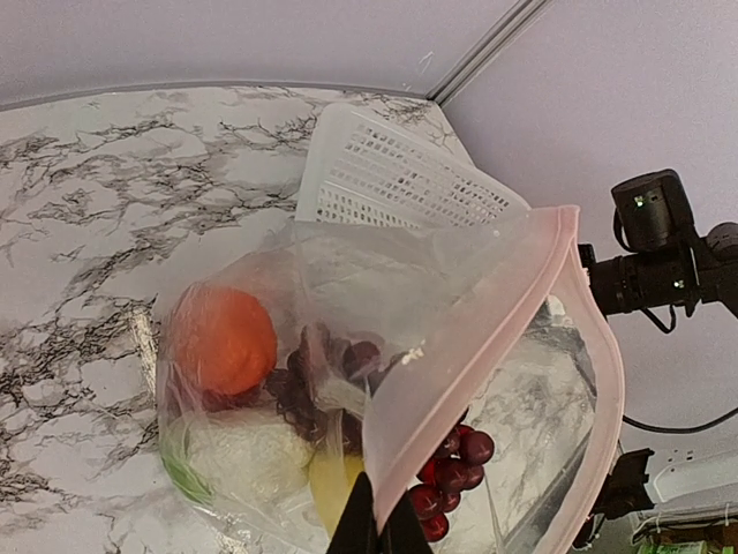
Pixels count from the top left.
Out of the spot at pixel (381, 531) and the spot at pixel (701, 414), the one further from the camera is the spot at pixel (701, 414).
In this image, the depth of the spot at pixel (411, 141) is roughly 44.9 centimetres.
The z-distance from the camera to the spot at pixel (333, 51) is 52.6 centimetres.
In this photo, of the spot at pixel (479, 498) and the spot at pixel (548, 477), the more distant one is the spot at pixel (548, 477).
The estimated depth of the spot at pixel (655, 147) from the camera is 48.3 centimetres.
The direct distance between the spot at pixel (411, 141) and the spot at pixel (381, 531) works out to 44.4 centimetres.
